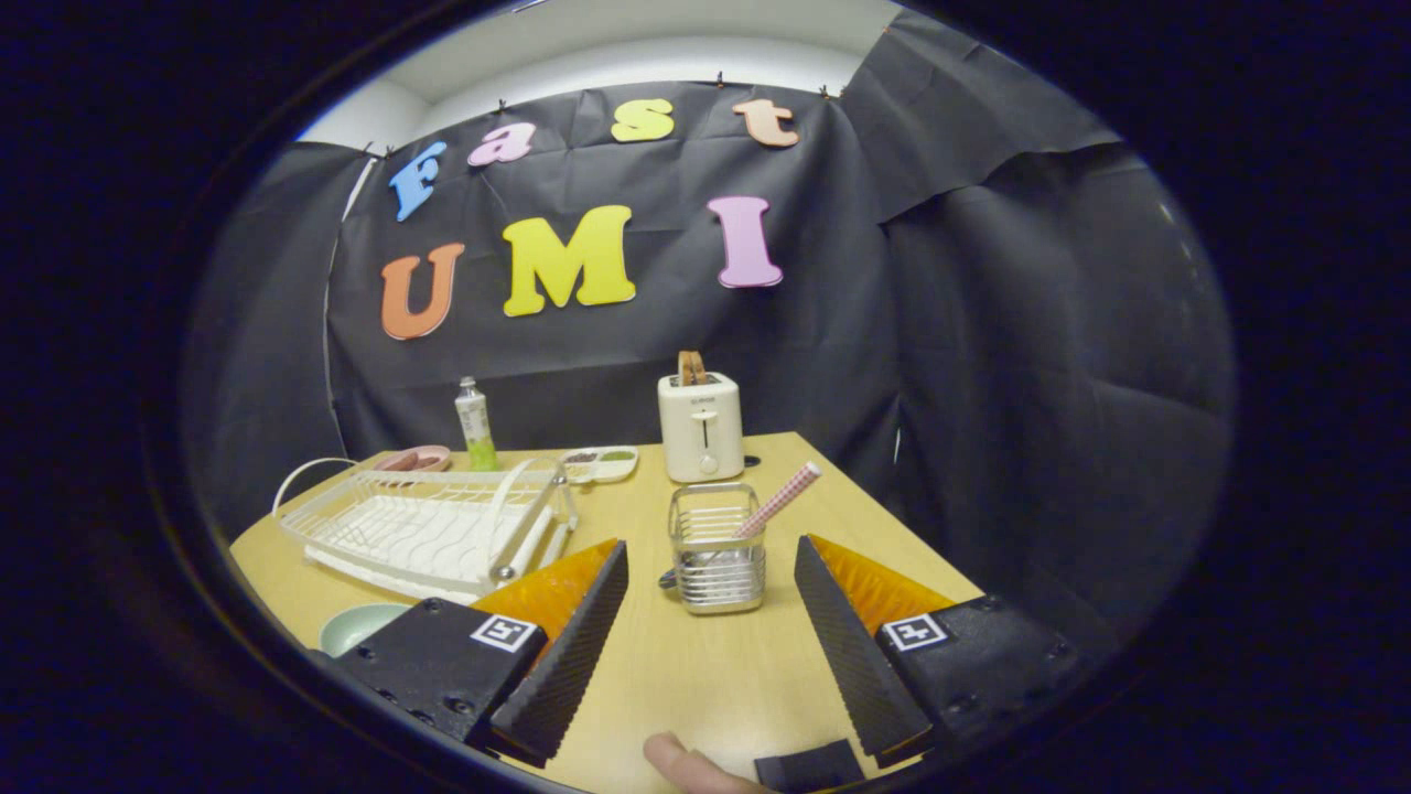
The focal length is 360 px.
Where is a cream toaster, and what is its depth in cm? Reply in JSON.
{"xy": [702, 431], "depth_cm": 51.1}
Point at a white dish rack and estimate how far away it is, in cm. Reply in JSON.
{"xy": [438, 533], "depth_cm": 31.3}
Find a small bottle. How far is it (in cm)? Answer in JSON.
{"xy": [472, 411], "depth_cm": 53.9}
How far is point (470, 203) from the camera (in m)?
0.652
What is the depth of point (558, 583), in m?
0.099
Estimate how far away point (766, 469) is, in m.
0.580
